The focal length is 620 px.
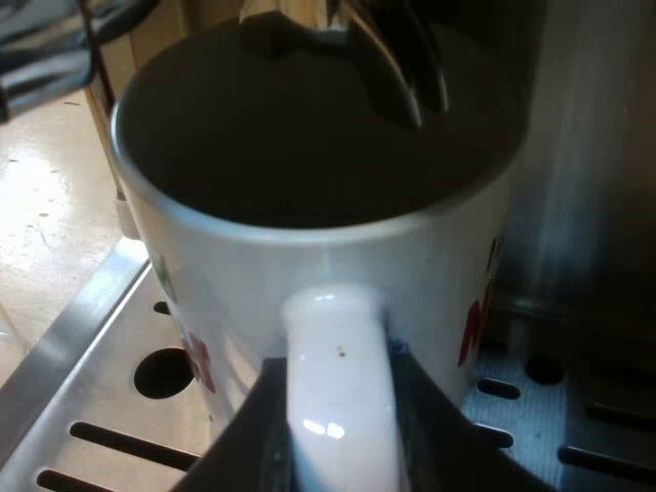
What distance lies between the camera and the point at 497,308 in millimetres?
203

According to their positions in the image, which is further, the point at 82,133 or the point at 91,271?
the point at 82,133

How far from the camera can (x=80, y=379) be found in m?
0.193

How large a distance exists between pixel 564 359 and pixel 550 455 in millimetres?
33

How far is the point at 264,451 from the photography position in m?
0.076

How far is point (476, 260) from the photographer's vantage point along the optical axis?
0.389 ft

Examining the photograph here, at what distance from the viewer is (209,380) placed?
0.141 metres

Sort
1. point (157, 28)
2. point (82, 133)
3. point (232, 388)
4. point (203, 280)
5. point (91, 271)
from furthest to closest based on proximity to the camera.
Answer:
point (82, 133), point (91, 271), point (157, 28), point (232, 388), point (203, 280)

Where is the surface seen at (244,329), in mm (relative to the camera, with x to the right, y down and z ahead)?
(-17, 13, 115)

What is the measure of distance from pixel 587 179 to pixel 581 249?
0.025 meters

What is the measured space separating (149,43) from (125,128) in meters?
0.069

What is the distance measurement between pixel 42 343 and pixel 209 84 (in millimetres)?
117

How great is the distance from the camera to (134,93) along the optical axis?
12.6 cm

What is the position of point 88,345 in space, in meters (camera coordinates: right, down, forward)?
(-0.080, 0.029, 0.204)

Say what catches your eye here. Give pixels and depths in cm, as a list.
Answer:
- mug [309,256]: 9.9 cm

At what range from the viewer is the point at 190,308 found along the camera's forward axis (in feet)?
0.400

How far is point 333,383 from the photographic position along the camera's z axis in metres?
0.089

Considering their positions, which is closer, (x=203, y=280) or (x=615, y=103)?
(x=203, y=280)
